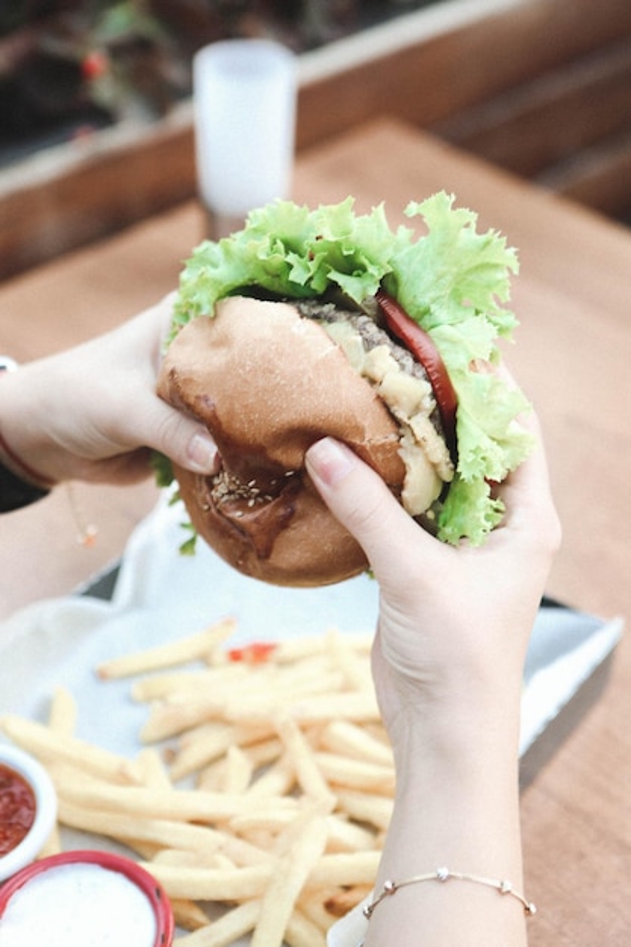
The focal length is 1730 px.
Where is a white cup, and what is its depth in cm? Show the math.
Location: (244, 126)
Edges: (223, 235), (250, 40)
Apparent size = √((250 - 223)² + (235 - 40)²) = 197 px
Actual size ≈ 12.0 cm
Distance from the camera = focal length × actual size / apparent size = 1730 × 12.0 / 197 = 105.4 cm
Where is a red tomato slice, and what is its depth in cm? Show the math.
Location: (425, 359)
Edges: (382, 289), (456, 454)
Apparent size = √((456 - 382)² + (454 - 289)²) = 181 px
Actual size ≈ 6.3 cm
Distance from the camera = focal length × actual size / apparent size = 1730 × 6.3 / 181 = 60.2 cm
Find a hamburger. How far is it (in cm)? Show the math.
Location: (344, 377)
Edges: (223, 555), (459, 211)
Apparent size = √((459 - 223)² + (555 - 211)²) = 417 px
Actual size ≈ 14.7 cm
Distance from the camera = focal length × actual size / apparent size = 1730 × 14.7 / 417 = 61.0 cm
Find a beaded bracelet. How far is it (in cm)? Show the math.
Location: (445, 878)
Edges: (383, 887), (534, 905)
Apparent size = √((534 - 383)² + (905 - 887)²) = 152 px
Actual size ≈ 5.1 cm
Distance from the camera = focal length × actual size / apparent size = 1730 × 5.1 / 152 = 58.0 cm
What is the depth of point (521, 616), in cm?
59.9
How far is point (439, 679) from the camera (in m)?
0.590
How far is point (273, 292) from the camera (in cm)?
62.8
